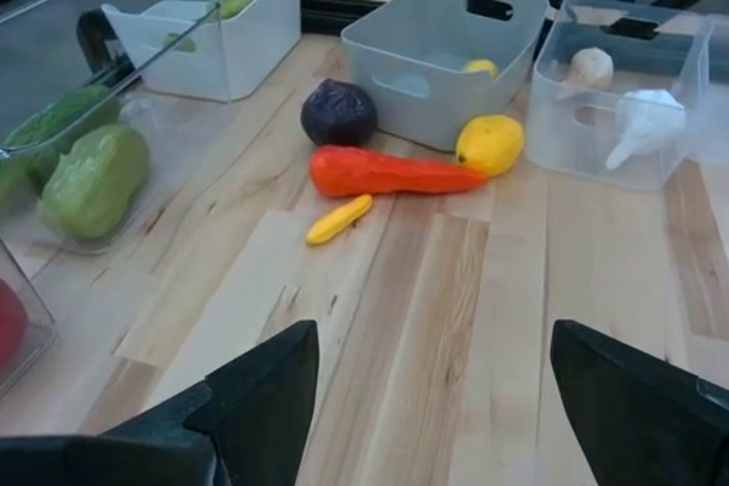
left or right of the jaws: the dark purple ball-shaped vegetable at (338, 108)
Answer:
left
i need the depth for the dark purple ball-shaped vegetable at (338, 108)
I need it in millimetres. Roughly is fine. Number only.
Answer:
387
